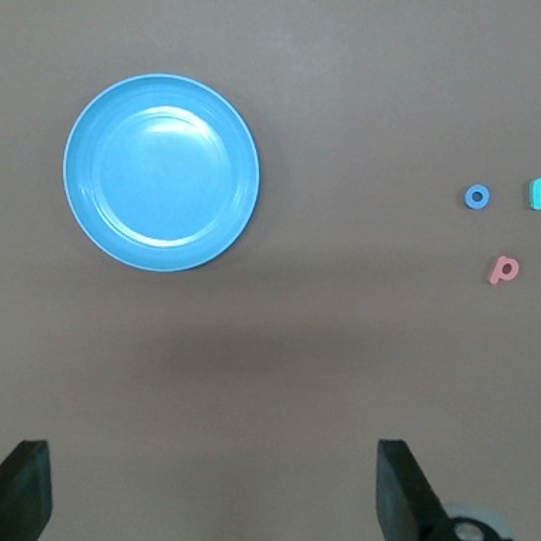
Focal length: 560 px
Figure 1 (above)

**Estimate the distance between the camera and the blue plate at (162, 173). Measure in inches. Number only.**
22.7

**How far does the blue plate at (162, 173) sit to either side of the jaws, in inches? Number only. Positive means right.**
-3.2

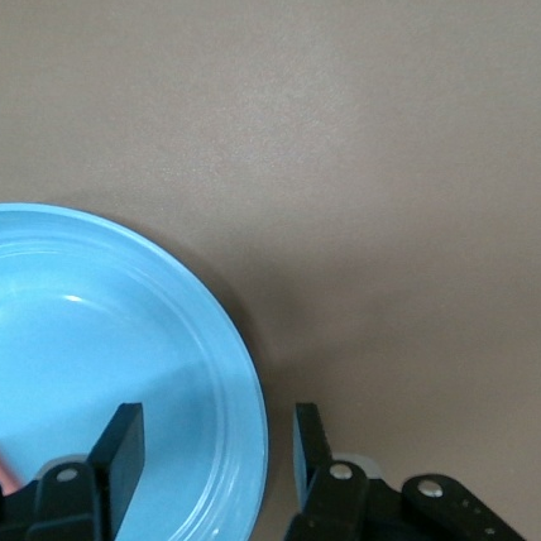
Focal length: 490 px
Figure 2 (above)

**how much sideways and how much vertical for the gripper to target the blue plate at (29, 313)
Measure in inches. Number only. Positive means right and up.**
[-3.3, 1.1]

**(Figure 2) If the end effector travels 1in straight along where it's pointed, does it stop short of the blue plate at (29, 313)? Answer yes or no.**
Yes.

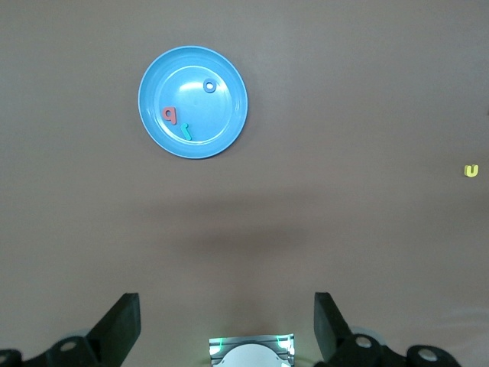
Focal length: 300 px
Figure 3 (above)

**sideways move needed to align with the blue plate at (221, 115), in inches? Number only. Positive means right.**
-1.5

